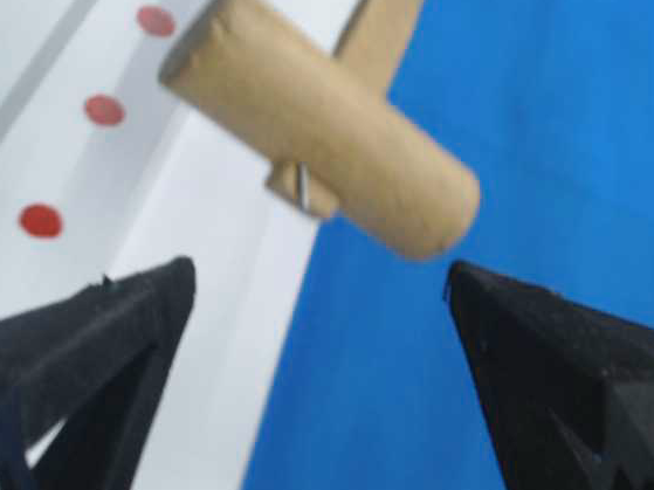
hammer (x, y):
[323, 138]
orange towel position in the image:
not in the image
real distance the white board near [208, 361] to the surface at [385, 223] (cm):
16.7
